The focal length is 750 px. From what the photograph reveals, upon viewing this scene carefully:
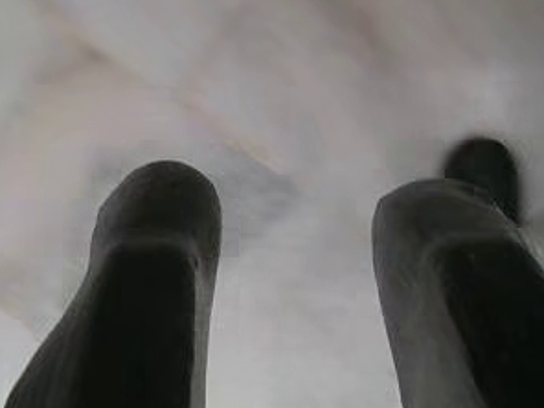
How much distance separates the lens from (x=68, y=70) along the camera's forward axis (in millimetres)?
643

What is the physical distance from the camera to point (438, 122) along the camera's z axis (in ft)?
2.095

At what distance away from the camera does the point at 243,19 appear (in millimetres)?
633

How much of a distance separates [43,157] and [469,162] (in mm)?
366

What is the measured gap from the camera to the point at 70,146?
25.66 inches

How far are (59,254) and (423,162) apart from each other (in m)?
0.327

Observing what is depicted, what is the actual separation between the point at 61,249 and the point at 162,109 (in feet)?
0.505

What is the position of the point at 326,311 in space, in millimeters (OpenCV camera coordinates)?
(46, 93, 663)

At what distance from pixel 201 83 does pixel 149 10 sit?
0.251 ft

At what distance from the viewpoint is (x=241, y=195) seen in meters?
0.654

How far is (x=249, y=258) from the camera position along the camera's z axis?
66.1 cm

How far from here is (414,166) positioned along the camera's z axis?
644 millimetres

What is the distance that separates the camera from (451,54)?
0.631 metres

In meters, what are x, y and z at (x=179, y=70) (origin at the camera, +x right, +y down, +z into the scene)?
(-0.080, -0.114, 0.640)

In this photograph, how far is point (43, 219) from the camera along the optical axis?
661 mm

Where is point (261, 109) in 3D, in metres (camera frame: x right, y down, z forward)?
(-0.010, -0.081, 0.642)
